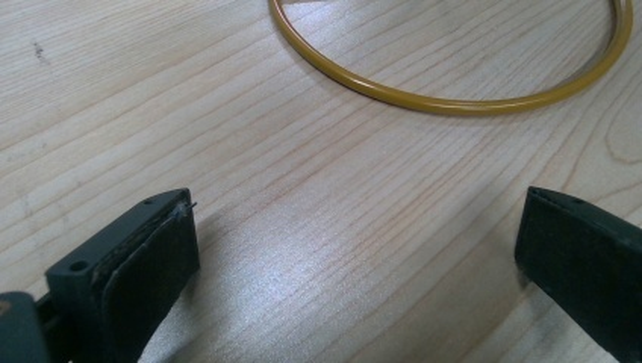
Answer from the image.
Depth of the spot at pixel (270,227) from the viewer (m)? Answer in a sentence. From the lens, the spot at pixel (270,227) is about 0.113 m away.
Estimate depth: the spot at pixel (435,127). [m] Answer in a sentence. The depth of the spot at pixel (435,127) is 0.130 m.
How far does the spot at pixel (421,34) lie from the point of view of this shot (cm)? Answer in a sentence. Looking through the camera, the spot at pixel (421,34) is about 15.3 cm away.
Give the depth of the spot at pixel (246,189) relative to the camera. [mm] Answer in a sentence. The spot at pixel (246,189) is at a depth of 119 mm.
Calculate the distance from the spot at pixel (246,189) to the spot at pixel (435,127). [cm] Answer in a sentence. The Euclidean distance from the spot at pixel (246,189) to the spot at pixel (435,127) measures 7.7 cm.
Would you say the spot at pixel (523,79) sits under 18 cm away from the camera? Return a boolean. True
